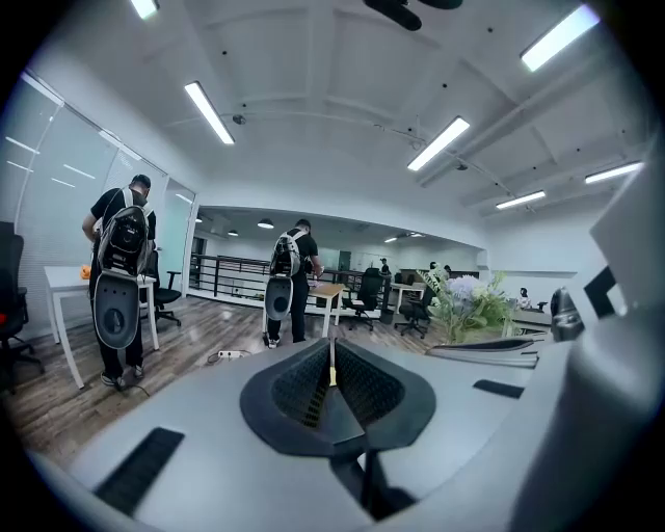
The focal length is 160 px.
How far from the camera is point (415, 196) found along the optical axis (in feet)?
11.159

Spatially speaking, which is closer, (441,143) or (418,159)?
(441,143)

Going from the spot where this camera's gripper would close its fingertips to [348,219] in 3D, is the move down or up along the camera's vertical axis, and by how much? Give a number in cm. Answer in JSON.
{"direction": "up", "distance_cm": 99.5}

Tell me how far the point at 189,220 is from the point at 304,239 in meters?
2.937

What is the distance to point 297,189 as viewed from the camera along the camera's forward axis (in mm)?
3079

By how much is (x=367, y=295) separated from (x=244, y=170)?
3.654m

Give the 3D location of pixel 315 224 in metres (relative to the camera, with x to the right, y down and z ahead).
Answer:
(-0.483, -1.243, 4.873)

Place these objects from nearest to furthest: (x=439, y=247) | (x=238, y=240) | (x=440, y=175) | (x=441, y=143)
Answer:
(x=441, y=143)
(x=440, y=175)
(x=238, y=240)
(x=439, y=247)

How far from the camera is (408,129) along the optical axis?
2105 millimetres

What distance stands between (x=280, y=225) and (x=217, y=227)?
2.023 meters

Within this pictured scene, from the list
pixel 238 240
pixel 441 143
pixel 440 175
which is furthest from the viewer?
pixel 238 240

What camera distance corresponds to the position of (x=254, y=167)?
2.939m

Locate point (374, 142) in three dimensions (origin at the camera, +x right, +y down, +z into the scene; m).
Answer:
(0.862, -2.387, 2.582)

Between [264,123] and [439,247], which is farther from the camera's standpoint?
[439,247]

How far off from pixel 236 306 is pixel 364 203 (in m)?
3.479

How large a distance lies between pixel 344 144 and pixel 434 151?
73.28 inches

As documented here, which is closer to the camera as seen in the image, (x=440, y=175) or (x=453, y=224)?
(x=440, y=175)

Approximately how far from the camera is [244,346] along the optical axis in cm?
157.1

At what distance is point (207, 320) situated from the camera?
1982mm

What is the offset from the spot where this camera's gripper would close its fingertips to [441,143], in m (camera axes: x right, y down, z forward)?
(1.380, -1.569, 1.336)

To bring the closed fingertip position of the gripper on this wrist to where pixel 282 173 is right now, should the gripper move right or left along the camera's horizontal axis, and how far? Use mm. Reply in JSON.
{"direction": "left", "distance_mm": 1048}

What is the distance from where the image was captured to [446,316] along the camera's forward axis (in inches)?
9.95

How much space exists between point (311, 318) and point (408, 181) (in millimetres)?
3852

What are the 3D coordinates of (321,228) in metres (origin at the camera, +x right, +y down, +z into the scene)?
(-0.287, -1.147, 4.901)

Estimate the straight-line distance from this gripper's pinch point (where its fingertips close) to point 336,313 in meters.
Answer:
2.778

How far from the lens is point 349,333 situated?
7.790 feet

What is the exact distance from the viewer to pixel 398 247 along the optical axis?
5203mm
